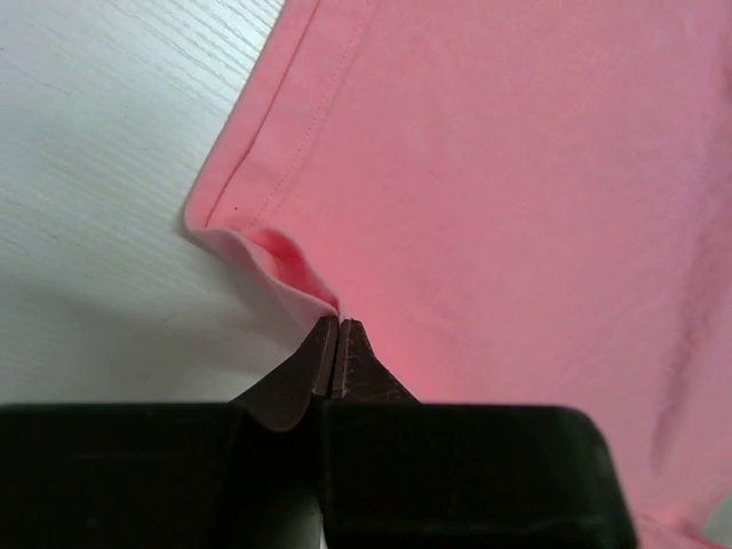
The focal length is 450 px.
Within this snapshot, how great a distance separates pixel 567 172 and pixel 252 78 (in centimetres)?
17.9

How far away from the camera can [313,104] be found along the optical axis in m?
0.183

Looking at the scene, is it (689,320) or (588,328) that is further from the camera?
(689,320)

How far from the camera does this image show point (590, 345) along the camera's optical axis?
11.90 inches

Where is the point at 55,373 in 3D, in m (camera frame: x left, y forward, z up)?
(0.116, 0.170, -0.036)

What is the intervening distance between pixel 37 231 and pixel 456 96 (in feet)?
0.595

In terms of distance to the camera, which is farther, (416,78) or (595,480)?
(416,78)

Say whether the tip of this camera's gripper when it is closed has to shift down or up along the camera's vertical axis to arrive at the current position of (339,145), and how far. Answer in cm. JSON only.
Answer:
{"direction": "up", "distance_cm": 7.4}

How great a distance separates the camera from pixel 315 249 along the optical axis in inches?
7.86

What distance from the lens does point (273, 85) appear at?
6.87 inches

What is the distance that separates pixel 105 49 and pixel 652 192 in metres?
0.308

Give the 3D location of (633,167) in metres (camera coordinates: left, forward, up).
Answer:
(-0.169, 0.273, 0.068)

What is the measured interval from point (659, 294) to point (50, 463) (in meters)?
0.373

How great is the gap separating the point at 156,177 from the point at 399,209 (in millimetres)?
106

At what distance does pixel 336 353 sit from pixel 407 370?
13.7cm

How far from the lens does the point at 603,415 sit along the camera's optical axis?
1.087 feet

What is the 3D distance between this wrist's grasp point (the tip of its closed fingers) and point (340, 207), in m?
0.070

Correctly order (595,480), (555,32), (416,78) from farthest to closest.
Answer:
(555,32)
(416,78)
(595,480)

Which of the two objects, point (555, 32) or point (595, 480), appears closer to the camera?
point (595, 480)

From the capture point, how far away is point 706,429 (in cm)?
40.6

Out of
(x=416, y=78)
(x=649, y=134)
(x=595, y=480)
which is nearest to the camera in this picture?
(x=595, y=480)

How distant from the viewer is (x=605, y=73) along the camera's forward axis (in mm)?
244

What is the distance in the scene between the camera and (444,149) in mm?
214

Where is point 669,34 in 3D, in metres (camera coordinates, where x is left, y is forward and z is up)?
(-0.180, 0.256, 0.140)

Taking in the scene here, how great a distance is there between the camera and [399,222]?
0.215 meters

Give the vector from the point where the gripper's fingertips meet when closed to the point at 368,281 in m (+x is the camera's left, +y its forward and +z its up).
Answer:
(-0.011, 0.067, 0.015)

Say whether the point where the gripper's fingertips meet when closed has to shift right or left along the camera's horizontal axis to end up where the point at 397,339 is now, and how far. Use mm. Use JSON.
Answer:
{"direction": "right", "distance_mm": 26}
